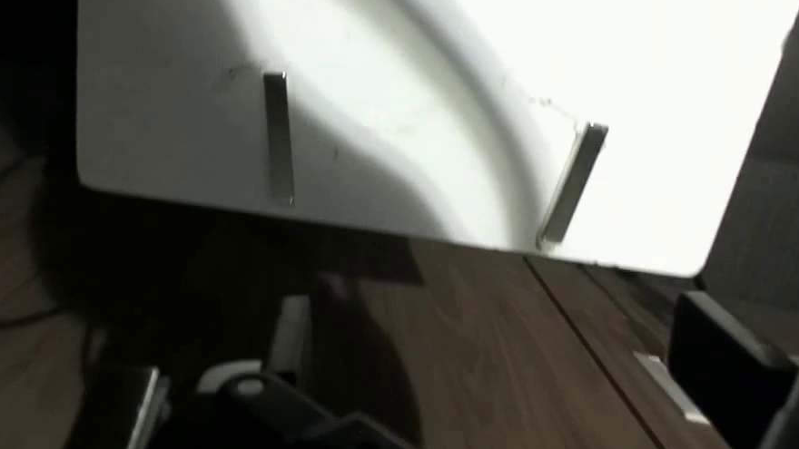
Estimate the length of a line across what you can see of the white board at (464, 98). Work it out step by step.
True size ≈ 30.0 cm
Endpoints: (78, 98), (764, 98)
Size in the image = 764 - 78 = 686 px
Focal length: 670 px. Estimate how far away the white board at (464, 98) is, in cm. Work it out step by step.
Depth = focal length · true size / size in the image = 670 · 30.0 / 686 = 29.3 cm
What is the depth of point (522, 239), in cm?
30.6
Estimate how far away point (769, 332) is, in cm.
100.3
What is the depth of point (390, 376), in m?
0.617
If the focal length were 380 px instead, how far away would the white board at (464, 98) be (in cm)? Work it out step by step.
Depth = focal length · true size / size in the image = 380 · 30.0 / 686 = 16.6 cm
